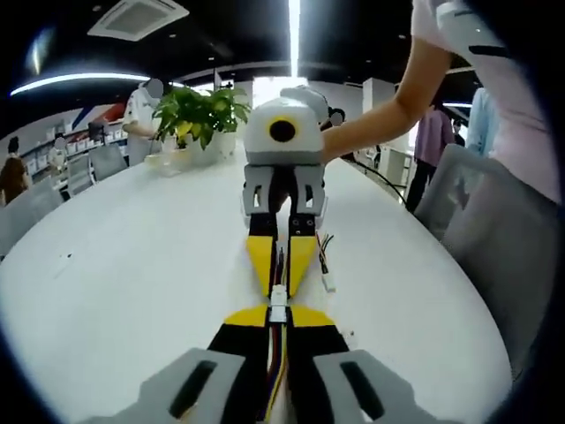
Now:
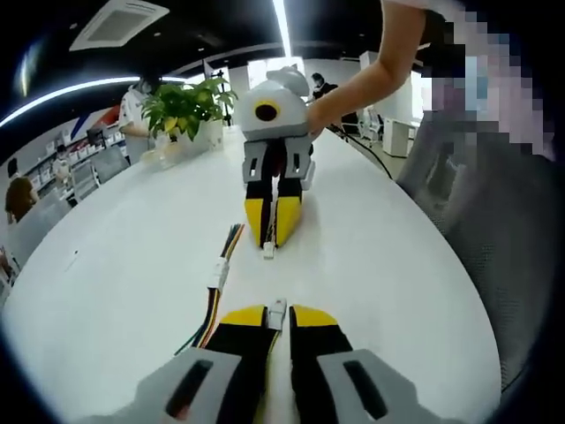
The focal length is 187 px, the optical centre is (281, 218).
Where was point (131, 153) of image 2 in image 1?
[131, 154]
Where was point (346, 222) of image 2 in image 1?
[381, 252]
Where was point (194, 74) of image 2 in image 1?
[199, 83]
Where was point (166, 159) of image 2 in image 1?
[171, 165]
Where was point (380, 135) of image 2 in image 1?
[376, 163]
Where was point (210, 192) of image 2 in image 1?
[232, 208]
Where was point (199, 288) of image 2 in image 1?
hidden
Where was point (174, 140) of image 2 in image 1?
[182, 146]
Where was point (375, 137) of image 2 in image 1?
[371, 164]
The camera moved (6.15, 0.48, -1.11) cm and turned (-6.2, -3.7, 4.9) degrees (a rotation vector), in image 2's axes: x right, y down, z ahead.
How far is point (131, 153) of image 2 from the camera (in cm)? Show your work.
Match in image 1: (131, 154)
Lens distortion: too large to triangulate
Estimated depth ≈ 102.0 cm
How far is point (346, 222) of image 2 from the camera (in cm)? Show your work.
Match in image 1: (381, 252)
Lens distortion: too large to triangulate
Estimated depth ≈ 20.5 cm
